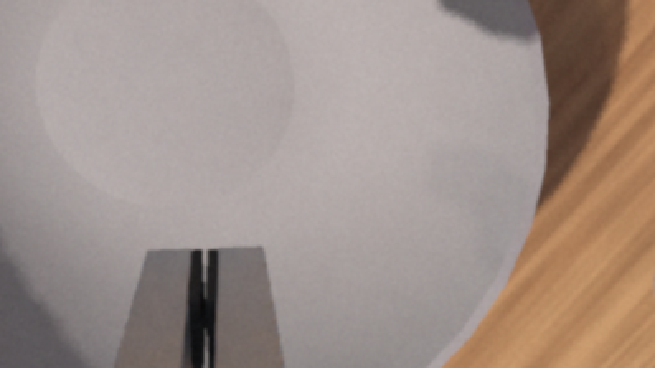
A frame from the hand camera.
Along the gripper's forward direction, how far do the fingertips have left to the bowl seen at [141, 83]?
Approx. 0.114 metres
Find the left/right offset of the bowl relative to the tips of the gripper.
0.022 metres to the left
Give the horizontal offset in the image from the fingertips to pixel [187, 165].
0.009 metres to the left
